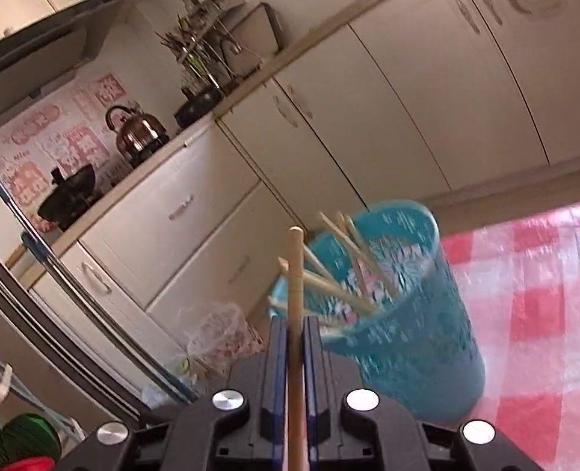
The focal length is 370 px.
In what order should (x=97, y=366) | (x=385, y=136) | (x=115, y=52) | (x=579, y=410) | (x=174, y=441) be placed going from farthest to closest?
(x=115, y=52), (x=385, y=136), (x=97, y=366), (x=579, y=410), (x=174, y=441)

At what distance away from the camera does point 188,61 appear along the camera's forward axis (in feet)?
6.089

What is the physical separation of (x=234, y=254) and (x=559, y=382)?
133.2cm

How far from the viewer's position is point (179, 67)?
1.922 metres

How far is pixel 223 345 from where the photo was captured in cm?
104.2

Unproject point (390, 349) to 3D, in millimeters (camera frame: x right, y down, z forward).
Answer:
(59, 67, 206)

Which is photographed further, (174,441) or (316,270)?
(316,270)

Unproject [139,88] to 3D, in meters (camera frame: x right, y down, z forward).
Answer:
(-0.857, -0.836, 1.865)

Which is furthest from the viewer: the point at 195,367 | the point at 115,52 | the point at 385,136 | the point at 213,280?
the point at 115,52

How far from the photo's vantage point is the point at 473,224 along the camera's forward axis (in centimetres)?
110.4

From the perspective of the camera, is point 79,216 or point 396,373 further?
point 79,216

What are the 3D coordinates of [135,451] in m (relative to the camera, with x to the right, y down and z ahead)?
(-0.034, 0.047, 0.065)

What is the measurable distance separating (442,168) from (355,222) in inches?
39.53

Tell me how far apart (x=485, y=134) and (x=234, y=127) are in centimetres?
99.3

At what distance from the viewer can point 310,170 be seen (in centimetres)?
148.1

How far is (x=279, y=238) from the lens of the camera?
1.646 m

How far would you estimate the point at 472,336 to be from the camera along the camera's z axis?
24.9cm

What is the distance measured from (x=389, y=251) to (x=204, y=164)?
1280 millimetres

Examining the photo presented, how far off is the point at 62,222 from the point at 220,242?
0.652 meters

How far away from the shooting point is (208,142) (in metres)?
1.482

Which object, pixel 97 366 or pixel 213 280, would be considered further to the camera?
pixel 213 280

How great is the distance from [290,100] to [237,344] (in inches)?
33.88

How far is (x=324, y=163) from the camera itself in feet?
4.642
